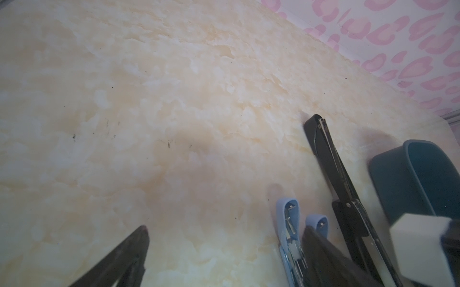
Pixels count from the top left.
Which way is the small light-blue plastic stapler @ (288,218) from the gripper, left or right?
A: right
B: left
A
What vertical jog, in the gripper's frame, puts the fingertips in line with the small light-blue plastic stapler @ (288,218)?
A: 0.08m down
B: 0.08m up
A
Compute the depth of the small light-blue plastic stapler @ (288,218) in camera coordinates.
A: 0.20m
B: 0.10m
A
